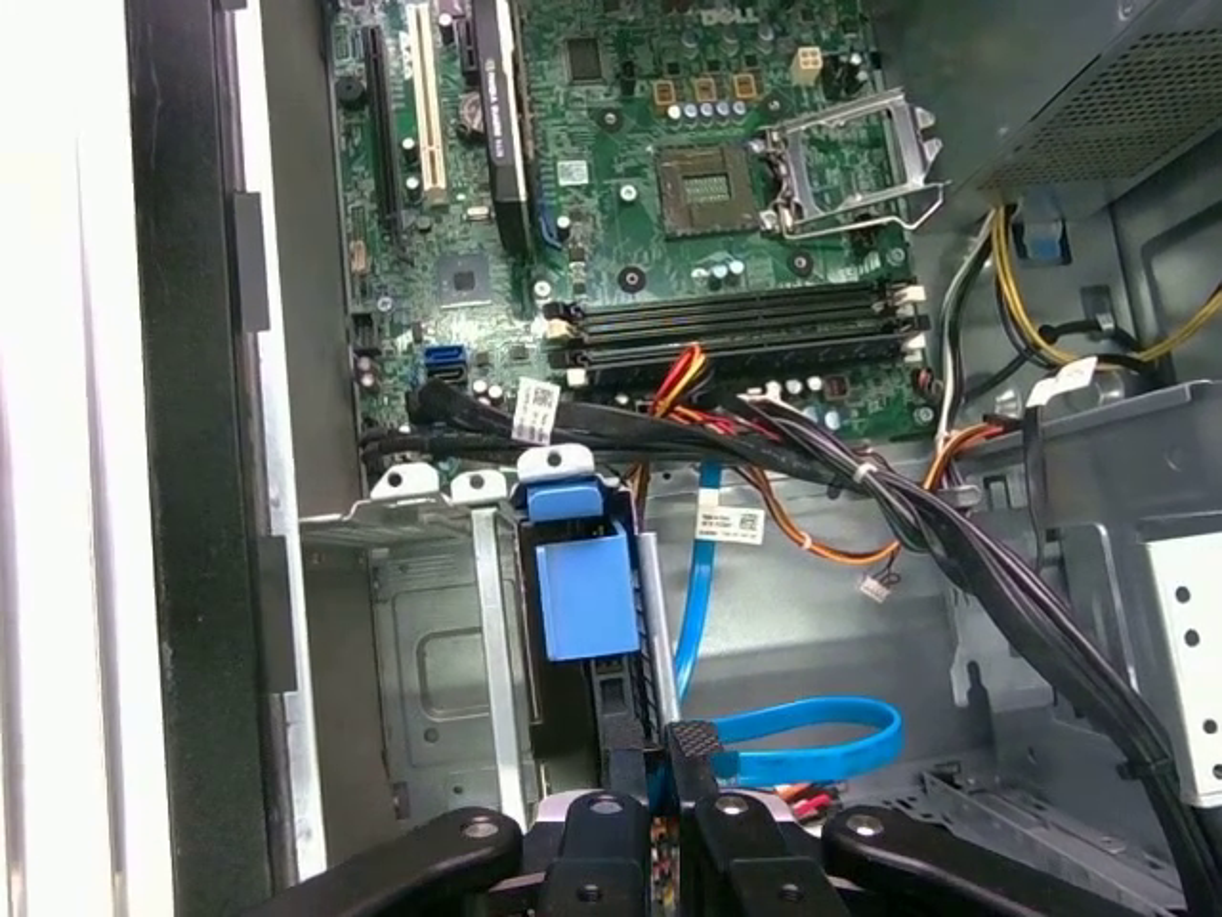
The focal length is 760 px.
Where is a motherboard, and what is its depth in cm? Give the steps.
Location: (592, 186)
Opposite edges: (342, 219), (917, 219)
Apparent size = 917 - 342 = 575 px
Actual size ~ 24.6 cm
Distance from the camera = focal length * actual size / apparent size = 760 * 24.6 / 575 = 32.5 cm
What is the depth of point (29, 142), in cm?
33.4
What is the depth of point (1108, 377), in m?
0.237
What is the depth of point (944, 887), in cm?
9.6
